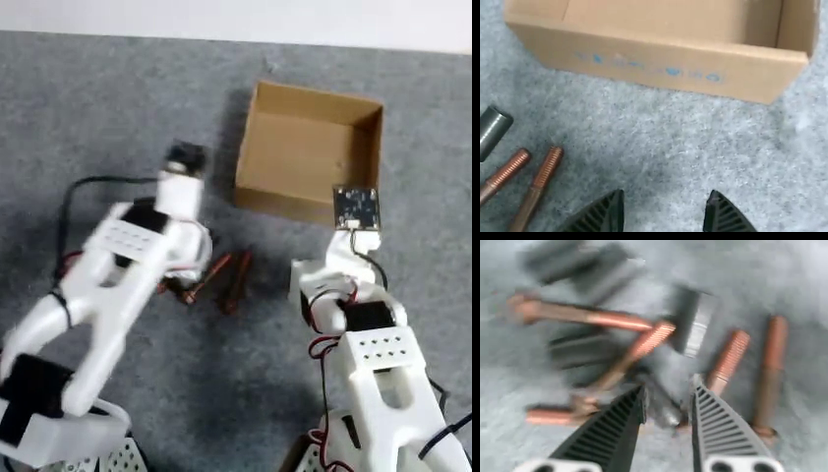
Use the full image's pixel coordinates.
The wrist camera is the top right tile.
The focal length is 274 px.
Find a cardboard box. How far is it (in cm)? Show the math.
Pixel: (655, 61)
Endpoints: (530, 51), (813, 51)
Span in the image = 813 − 530 = 283 px
True span ≈ 15.4 cm
Distance = focal length × true span / span in the image = 274 × 15.4 / 283 = 14.9 cm
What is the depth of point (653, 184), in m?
0.166
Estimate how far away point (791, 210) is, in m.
0.155
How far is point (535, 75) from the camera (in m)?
0.190
